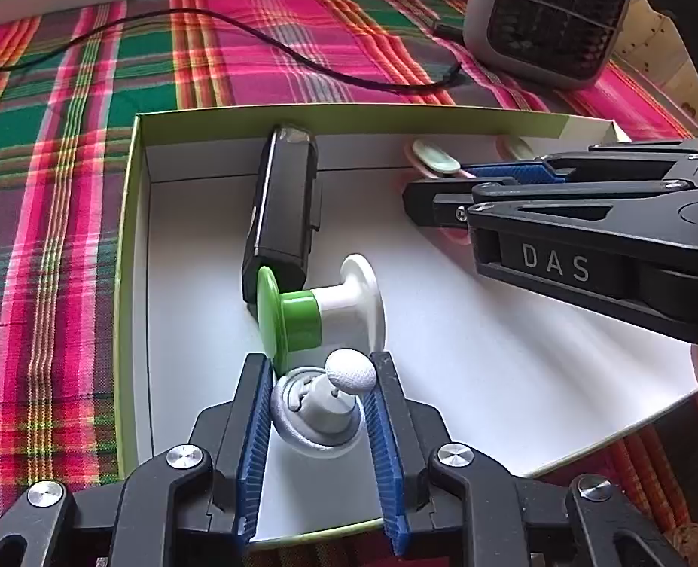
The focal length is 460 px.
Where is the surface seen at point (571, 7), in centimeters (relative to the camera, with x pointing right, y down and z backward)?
(15.8, -18.6, -25.3)

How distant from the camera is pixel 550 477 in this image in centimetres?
13.5

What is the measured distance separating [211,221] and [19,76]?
18.9 cm

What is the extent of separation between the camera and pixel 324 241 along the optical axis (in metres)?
0.175

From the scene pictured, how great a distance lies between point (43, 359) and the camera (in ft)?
0.418

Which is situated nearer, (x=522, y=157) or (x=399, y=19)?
(x=522, y=157)

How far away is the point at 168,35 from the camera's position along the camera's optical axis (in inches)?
10.20

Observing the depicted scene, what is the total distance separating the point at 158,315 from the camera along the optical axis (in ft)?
0.472

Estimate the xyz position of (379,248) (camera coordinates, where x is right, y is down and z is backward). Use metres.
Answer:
(0.012, -0.013, -0.178)

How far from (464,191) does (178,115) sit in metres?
0.108

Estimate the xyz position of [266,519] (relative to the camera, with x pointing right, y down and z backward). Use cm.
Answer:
(-2.2, 6.6, -11.5)

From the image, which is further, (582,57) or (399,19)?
(399,19)

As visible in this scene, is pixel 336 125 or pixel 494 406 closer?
pixel 494 406

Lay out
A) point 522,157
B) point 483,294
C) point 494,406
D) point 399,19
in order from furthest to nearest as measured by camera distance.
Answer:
point 399,19 > point 522,157 > point 483,294 > point 494,406

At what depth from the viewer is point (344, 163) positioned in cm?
19.3

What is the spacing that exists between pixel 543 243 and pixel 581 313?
0.100 m

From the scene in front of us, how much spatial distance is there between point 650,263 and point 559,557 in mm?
54

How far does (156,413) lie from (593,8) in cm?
34.5

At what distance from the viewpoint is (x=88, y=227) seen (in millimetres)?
160

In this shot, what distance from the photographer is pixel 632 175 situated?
0.138 metres

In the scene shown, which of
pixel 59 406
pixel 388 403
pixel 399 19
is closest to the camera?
pixel 388 403

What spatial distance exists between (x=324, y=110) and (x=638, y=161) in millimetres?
119

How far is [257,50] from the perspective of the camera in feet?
0.851
